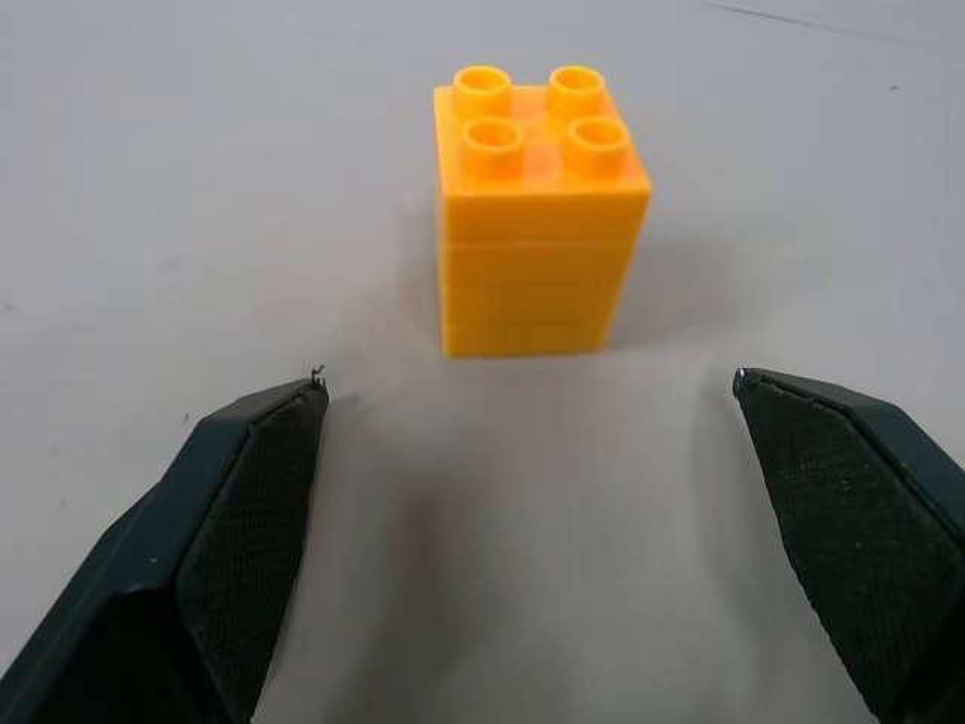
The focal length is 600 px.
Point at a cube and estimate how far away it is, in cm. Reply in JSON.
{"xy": [539, 225], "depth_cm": 8.8}
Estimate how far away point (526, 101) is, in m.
0.097
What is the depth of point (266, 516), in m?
0.072
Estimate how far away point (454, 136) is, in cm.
9.1
